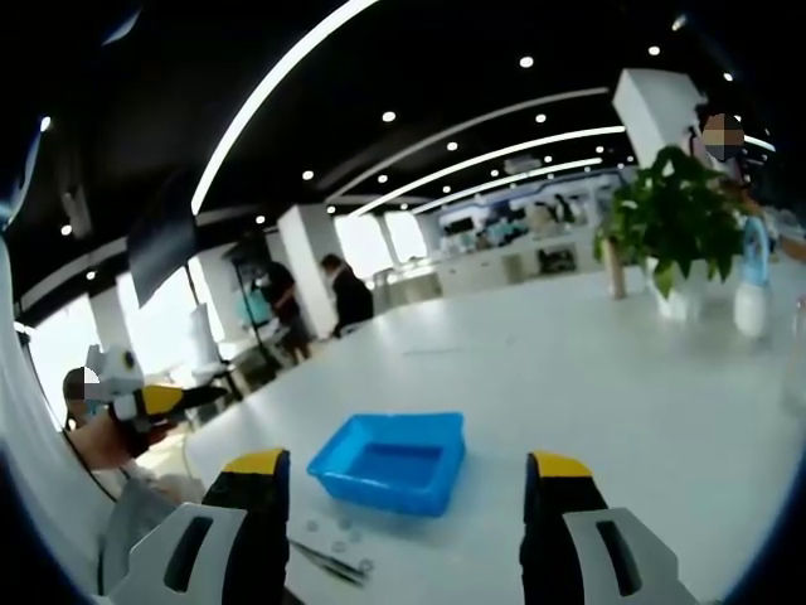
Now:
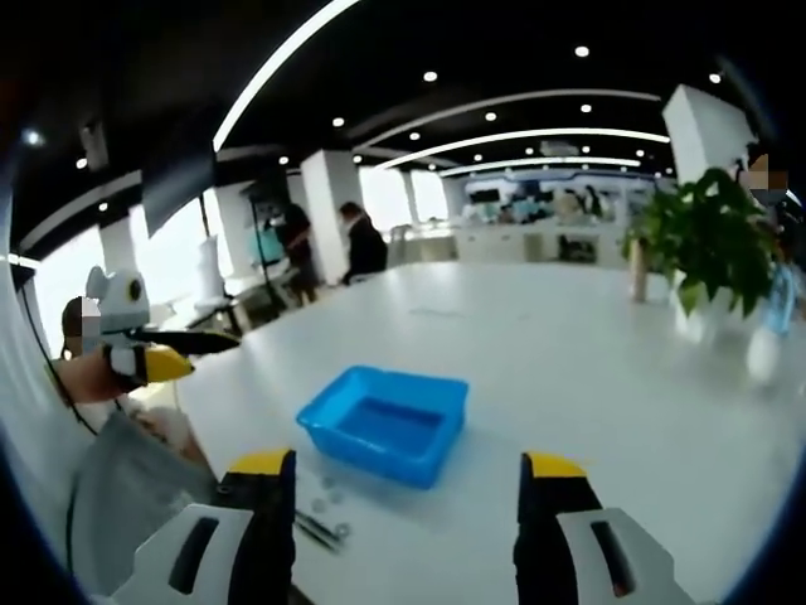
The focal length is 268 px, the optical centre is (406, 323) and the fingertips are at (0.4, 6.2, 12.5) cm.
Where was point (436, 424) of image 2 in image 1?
[438, 456]
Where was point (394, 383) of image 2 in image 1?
[395, 425]
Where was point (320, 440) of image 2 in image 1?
[332, 487]
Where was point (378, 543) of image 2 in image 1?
[399, 573]
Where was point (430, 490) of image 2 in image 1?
[440, 519]
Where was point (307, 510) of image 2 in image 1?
[328, 551]
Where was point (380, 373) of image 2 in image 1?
[381, 418]
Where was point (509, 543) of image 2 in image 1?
[516, 545]
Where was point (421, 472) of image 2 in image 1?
[429, 501]
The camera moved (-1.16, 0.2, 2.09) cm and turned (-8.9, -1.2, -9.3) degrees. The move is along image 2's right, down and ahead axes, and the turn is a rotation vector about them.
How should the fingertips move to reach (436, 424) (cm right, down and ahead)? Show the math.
In image 1: (438, 456)
Lens distortion: too large to triangulate
Estimated depth ≈ 30.2 cm
Right of the camera ≈ 3.6 cm
Down from the camera ≈ 12.0 cm
Offset = (right, down, depth) - fingertips = (3.6, 12.0, 30.2) - (0.4, 6.2, 12.5) = (3.2, 5.8, 17.7) cm
Would closing now pinch that exact spot? no
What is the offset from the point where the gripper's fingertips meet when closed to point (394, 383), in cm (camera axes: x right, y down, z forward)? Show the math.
In image 1: (395, 425)
Lens distortion: small
With the camera's turn undone = (395, 425) rotated by (8.9, 1.2, 9.3) degrees = (389, 377)
Parallax in y = 377 - 383 = -6 px, too small to triangulate
Estimated depth ≈ 33.6 cm
Right of the camera ≈ -1.4 cm
Down from the camera ≈ 7.7 cm
Offset = (right, down, depth) - fingertips = (-1.4, 7.7, 33.6) - (0.4, 6.2, 12.5) = (-1.8, 1.5, 21.1) cm
Would closing now pinch that exact spot? no
